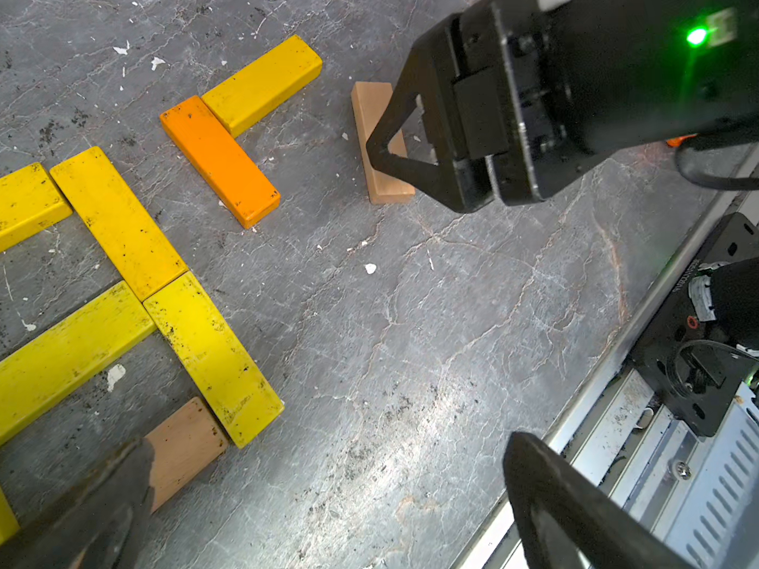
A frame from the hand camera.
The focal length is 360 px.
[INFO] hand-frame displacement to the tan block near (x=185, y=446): Left: 71 mm, then down: 71 mm, then forward: 59 mm.
